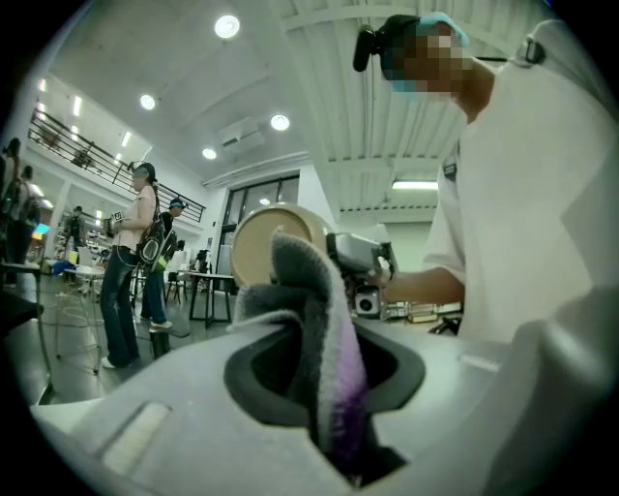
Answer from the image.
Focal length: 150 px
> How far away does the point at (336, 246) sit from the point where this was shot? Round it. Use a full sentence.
The z-distance from the camera to the point at (336, 246) is 12 centimetres.
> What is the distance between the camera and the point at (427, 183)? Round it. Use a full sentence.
The distance from the camera to the point at (427, 183) is 198 centimetres.
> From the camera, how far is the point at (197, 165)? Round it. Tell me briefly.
The camera depth at the point at (197, 165) is 455 centimetres.
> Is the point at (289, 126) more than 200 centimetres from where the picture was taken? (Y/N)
Y.
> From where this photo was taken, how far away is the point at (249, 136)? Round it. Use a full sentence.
As far as I can tell, the point at (249, 136) is 377 centimetres from the camera.
